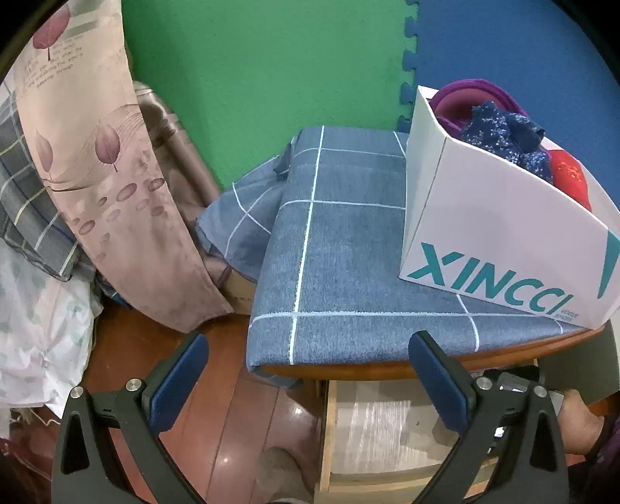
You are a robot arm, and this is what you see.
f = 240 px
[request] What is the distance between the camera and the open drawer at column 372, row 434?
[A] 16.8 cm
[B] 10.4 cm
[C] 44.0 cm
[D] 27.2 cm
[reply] [D]
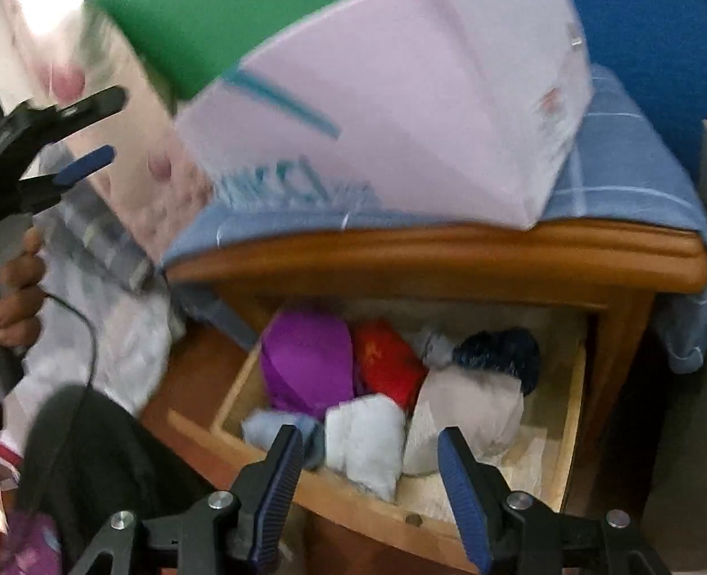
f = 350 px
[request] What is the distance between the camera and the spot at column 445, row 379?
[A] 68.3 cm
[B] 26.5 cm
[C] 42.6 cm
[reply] [B]
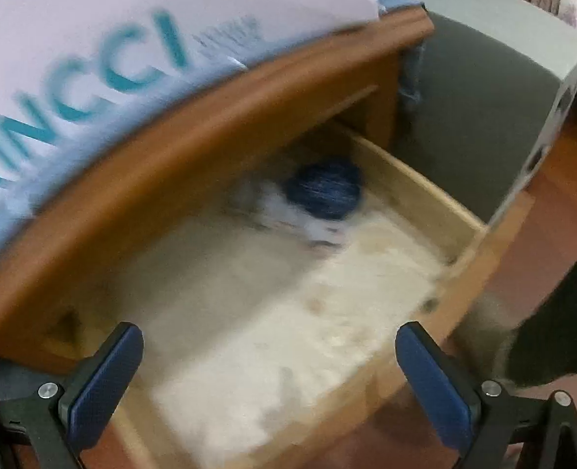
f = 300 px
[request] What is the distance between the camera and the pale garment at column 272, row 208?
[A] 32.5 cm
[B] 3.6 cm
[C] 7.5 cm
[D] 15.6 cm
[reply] [A]
